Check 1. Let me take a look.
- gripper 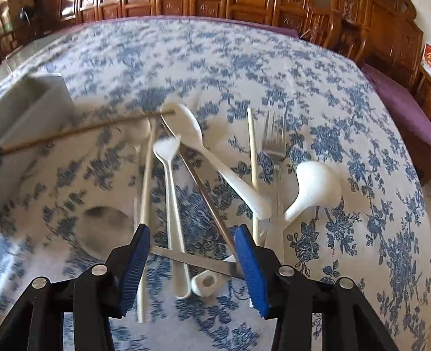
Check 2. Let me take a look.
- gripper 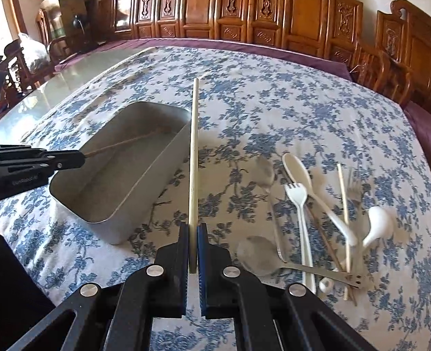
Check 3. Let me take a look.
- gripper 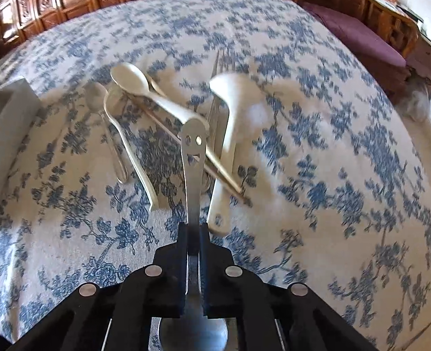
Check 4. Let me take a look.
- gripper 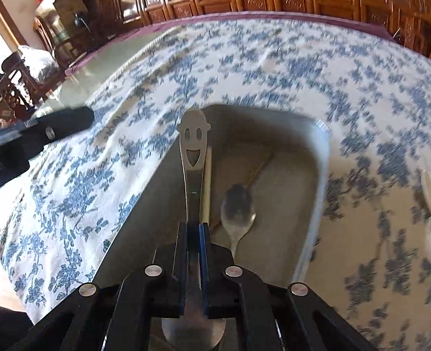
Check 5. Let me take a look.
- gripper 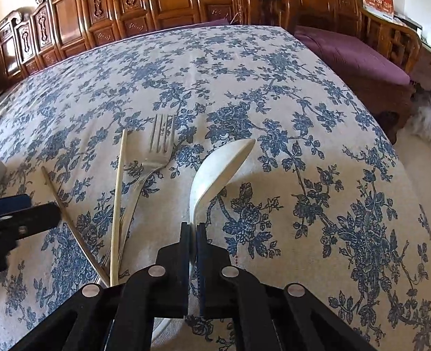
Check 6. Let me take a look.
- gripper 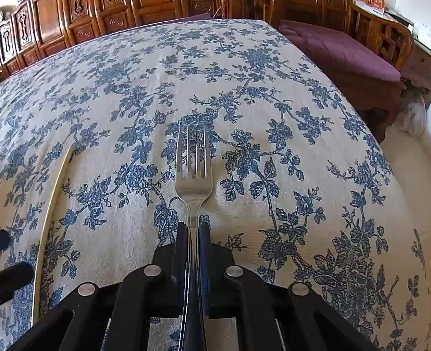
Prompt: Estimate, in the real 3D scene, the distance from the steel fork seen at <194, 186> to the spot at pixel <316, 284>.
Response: 10.6 cm

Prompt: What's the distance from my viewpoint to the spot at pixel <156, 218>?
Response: 13.6 cm

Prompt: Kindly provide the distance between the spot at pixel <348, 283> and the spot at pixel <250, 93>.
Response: 20.3 cm

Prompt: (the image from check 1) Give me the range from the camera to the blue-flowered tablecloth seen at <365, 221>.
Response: 17.1 cm

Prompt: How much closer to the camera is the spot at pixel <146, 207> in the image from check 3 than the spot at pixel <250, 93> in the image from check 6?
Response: 7.1 cm

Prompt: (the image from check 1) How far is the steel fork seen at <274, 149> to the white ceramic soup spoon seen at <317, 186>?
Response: 6.7 cm

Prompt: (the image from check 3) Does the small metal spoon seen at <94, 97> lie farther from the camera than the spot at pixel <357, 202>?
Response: yes

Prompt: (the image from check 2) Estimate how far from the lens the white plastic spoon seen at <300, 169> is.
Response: 28.2 cm

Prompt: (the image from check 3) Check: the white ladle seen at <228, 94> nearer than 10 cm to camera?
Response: no

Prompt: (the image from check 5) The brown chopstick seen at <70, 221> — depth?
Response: 15.1 cm

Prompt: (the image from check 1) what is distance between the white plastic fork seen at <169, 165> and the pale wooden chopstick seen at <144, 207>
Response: 3.9 cm

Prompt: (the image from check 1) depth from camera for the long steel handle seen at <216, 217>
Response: 16.4 cm

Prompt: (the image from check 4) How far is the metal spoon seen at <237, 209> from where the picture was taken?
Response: 17.3 cm

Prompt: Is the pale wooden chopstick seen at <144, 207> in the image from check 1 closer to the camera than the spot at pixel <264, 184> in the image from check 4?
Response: yes

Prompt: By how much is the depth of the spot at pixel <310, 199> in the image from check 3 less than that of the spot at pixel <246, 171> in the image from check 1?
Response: 3.9 cm

